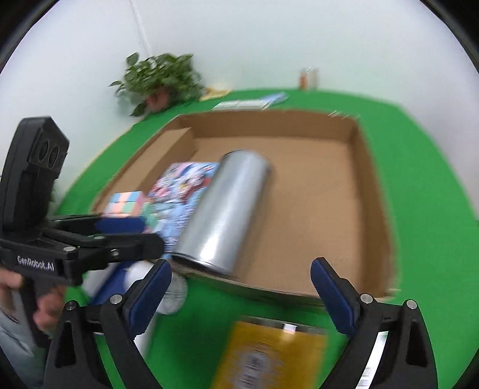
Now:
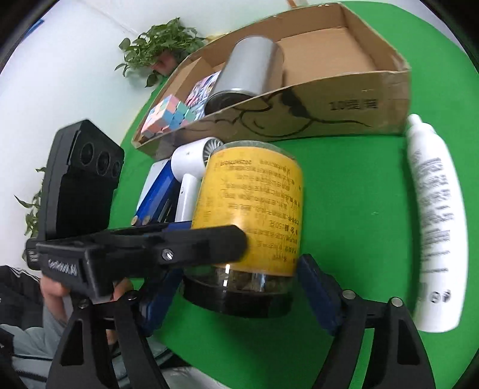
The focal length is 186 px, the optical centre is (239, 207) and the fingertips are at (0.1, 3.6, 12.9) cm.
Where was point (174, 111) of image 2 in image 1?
[138, 216]
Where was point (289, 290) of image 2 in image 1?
out of view
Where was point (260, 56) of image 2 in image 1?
[247, 192]
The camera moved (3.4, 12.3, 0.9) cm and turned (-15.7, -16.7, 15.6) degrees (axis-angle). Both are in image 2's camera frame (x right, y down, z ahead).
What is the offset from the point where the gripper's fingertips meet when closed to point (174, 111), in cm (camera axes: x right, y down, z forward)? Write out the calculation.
In image 1: (138, 216)
Lens distortion: too large to triangulate
Depth by eye ~ 27.1 cm
Right of the camera ~ -11.0 cm
Down from the camera ~ -16.3 cm
Offset = (right, down, depth) - fingertips = (-11.0, -16.3, 27.1) - (0.1, 3.6, 12.9) = (-11.1, -19.9, 14.2) cm
Would closing now pinch that exact spot? no
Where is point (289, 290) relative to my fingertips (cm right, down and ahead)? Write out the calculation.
In image 1: out of view, so can't triangulate
Depth by eye ~ 11.2 cm
Right of the camera ~ 3.3 cm
Down from the camera ~ 5.6 cm
Offset = (right, down, depth) - fingertips = (3.3, 5.6, 11.2) - (0.1, 3.6, 12.9) = (3.2, 2.0, -1.7) cm
Would closing now pinch that exact spot? maybe
